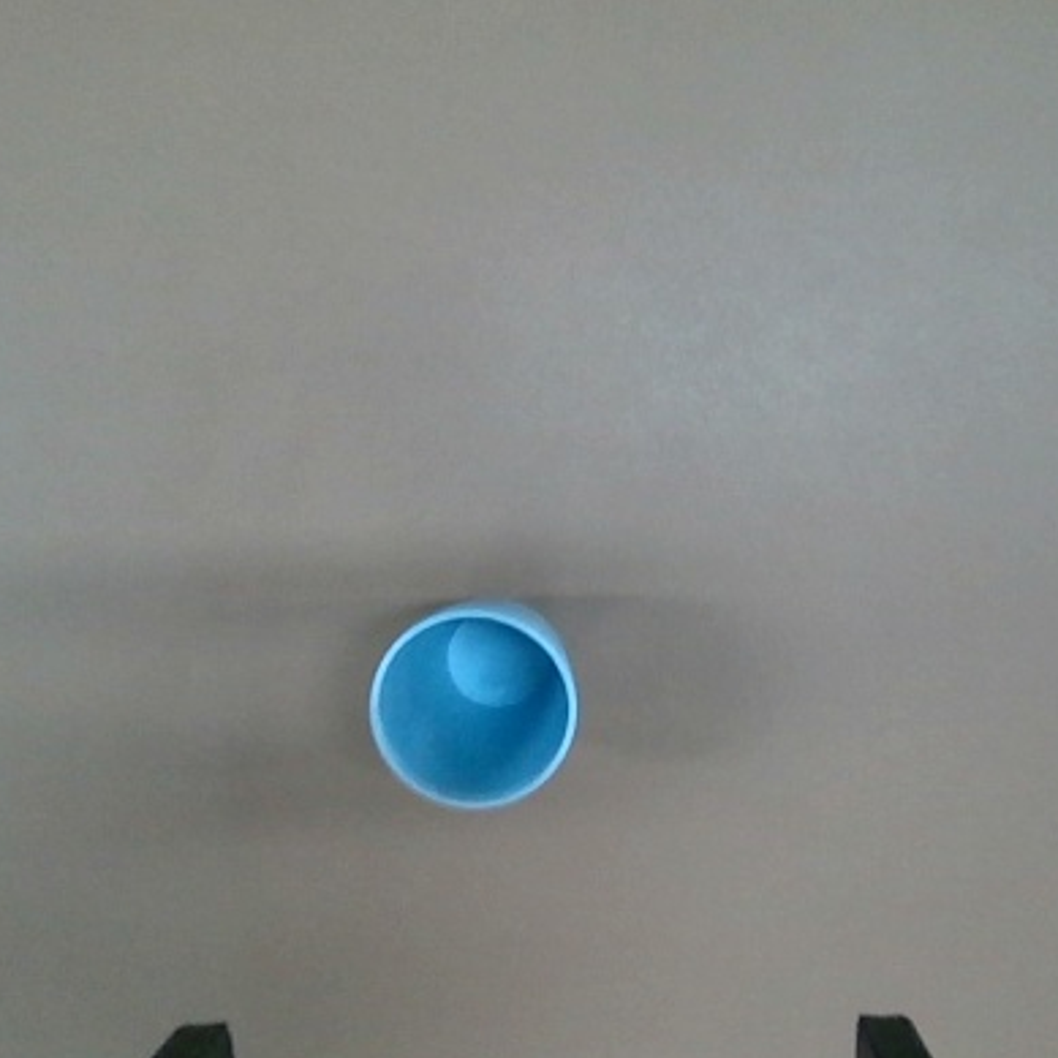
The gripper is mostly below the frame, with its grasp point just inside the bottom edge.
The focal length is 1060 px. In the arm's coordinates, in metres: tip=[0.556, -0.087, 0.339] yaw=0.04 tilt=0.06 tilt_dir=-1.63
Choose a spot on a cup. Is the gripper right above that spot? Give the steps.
Cup: at (474, 703)
Going straight down, the gripper lands at: (590, 656)
Offset right in the image: about -0.055 m
Offset up in the image: about -0.022 m
Image right, in the arm's axes = (cos(yaw), sin(yaw)) = (cos(0.04), sin(0.04)) = (0.999, 0.040)
Image up, in the arm's axes = (-sin(yaw), cos(yaw)) = (-0.040, 0.999)
Move = offset right * image right + offset up * image up = -0.055 * (0.999, 0.040) + (-0.022) * (-0.040, 0.999) = (-0.054, -0.024) m
Goal = tip + move = (0.556, -0.087) + (-0.054, -0.024) = (0.502, -0.111) m
Distance to move = sqrt((-0.054)^2 + (-0.024)^2) = 0.059 m
Lined up (within 0.02 m)? 0.059 >= 0.02, so no
